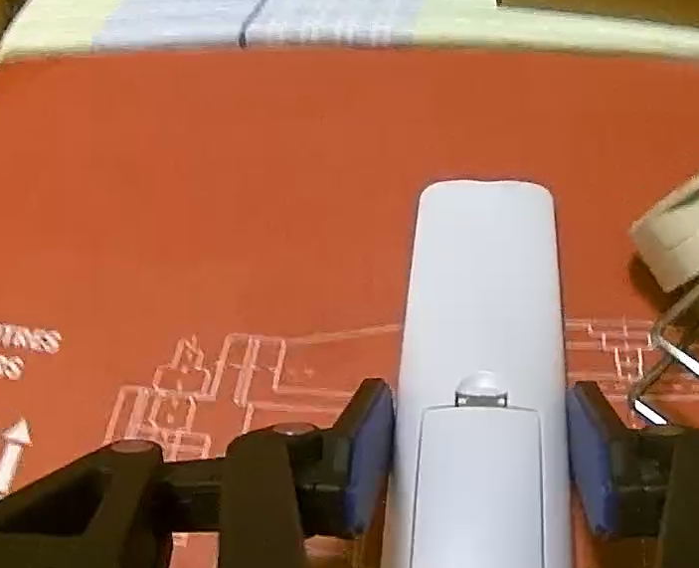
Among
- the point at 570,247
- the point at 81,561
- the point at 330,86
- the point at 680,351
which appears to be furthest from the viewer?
the point at 330,86

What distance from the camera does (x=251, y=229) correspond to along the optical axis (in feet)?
0.747

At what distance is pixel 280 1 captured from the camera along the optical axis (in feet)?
1.019

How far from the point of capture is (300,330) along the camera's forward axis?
201 mm

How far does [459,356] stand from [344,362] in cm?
4.4

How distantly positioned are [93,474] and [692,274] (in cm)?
13.7

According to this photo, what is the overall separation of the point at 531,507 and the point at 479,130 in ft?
0.488

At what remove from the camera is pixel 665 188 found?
21.8cm

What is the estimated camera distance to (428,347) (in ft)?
0.528

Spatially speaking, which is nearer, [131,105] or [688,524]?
[688,524]

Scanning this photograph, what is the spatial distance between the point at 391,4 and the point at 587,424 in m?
0.228

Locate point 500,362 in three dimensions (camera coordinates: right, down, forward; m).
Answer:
(0.032, 0.017, 0.154)

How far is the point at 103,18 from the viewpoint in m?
0.322

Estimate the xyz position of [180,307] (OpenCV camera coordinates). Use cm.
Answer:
(-4.9, 0.7, 21.1)

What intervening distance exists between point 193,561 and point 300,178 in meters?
0.127

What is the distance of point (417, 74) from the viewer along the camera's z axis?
0.268 meters

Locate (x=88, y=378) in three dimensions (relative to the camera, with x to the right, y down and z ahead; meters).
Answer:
(-0.073, 0.027, 0.198)

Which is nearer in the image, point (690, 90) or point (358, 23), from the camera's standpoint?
point (690, 90)

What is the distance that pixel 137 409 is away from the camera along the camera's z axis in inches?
7.48

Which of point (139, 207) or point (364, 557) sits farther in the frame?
point (139, 207)

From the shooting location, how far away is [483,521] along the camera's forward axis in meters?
0.129

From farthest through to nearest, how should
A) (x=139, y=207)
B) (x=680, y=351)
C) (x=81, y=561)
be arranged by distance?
(x=139, y=207) → (x=680, y=351) → (x=81, y=561)

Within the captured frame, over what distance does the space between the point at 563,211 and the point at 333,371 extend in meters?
0.085
